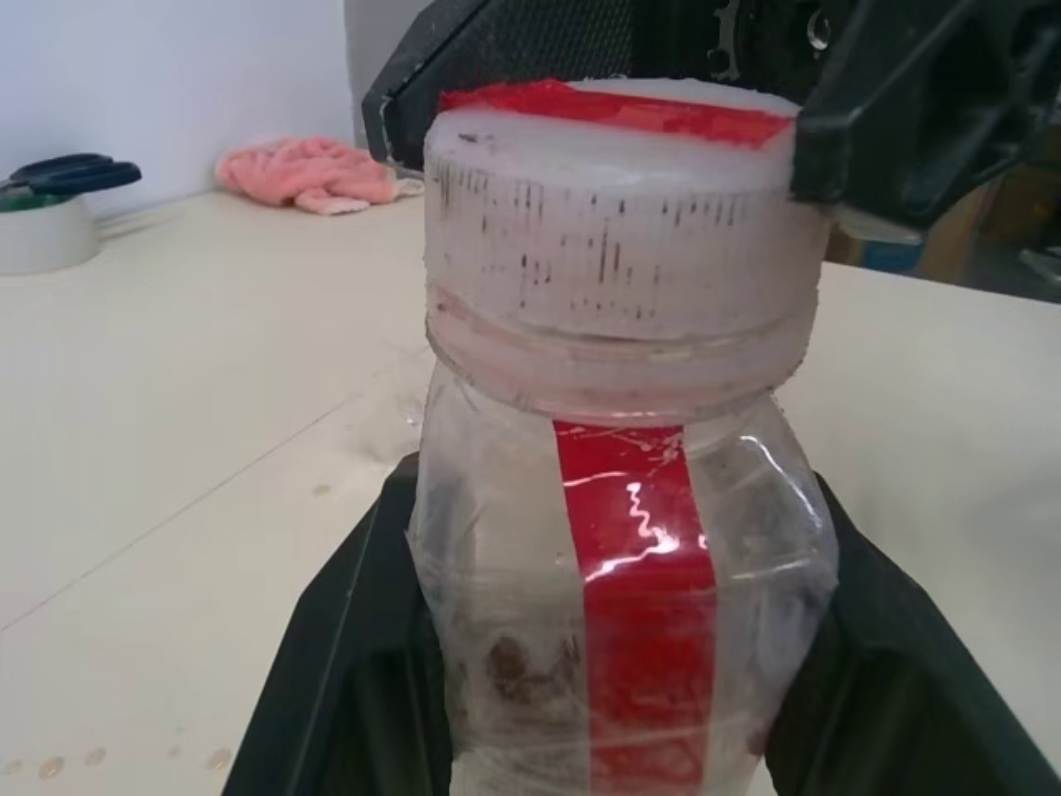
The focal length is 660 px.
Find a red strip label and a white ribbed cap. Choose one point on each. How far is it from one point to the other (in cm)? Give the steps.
Red strip label: pixel (647, 571), depth ≈ 5.5 cm
White ribbed cap: pixel (620, 272), depth ≈ 5.4 cm
Gap in the image plane ≈ 2.5 cm
Depth gap = 5.5 - 5.4 = 0.1 cm
Distance = sqrt(gap in the image plane^2 + depth gap^2) = sqrt(2.5^2 + 0.1^2) = 2.5 cm
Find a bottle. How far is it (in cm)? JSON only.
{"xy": [624, 543], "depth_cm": 5.6}
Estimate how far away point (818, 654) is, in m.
0.061
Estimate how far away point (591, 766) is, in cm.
6.3
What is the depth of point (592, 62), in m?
0.093
